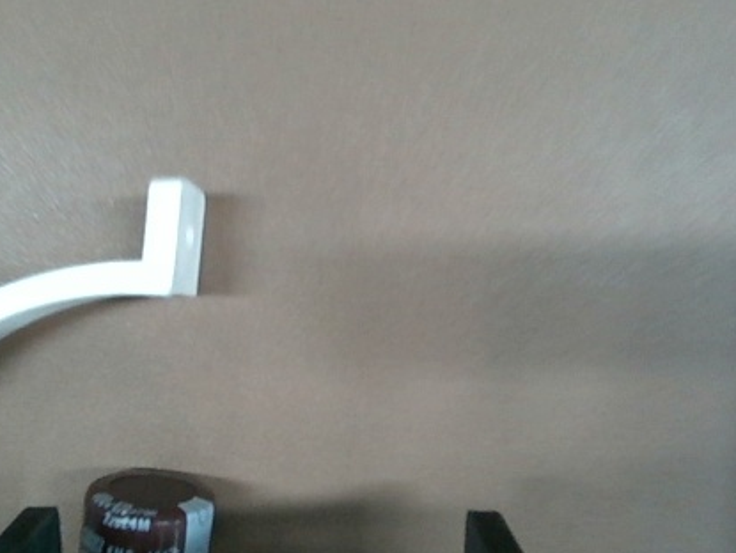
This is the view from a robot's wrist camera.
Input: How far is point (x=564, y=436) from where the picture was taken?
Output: 17.5 cm
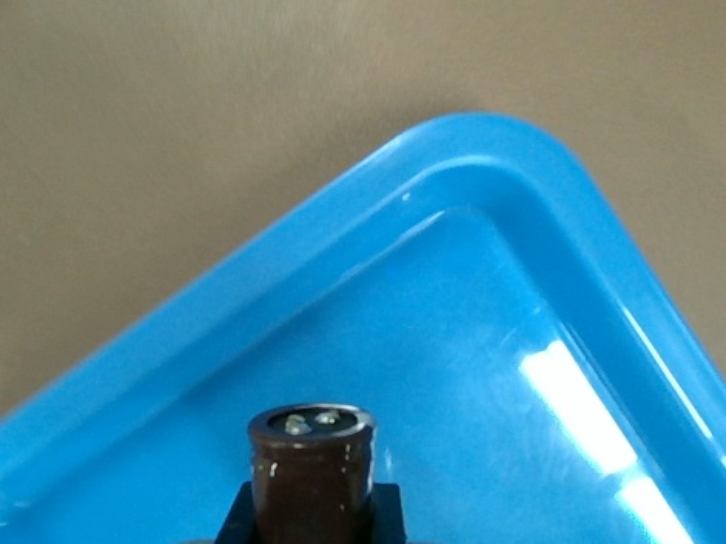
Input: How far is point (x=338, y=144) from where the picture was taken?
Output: 19.5 cm
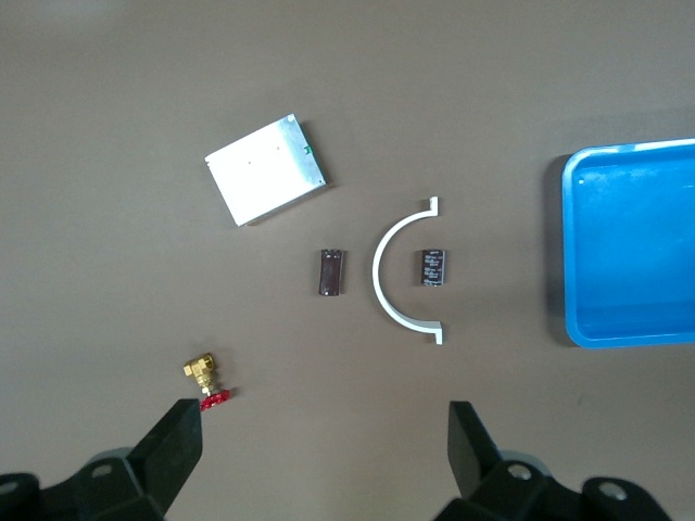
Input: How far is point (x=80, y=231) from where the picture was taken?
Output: 60.4 cm
